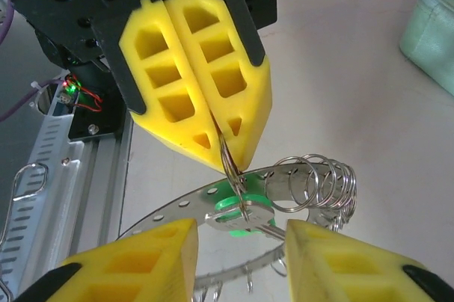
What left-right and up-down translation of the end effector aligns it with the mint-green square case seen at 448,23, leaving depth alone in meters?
0.239 right, 0.029 up

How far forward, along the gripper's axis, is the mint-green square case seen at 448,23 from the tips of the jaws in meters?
0.288

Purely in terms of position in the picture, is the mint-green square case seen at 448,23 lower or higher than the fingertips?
higher

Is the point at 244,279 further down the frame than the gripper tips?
yes

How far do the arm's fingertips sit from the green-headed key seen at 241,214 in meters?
0.019

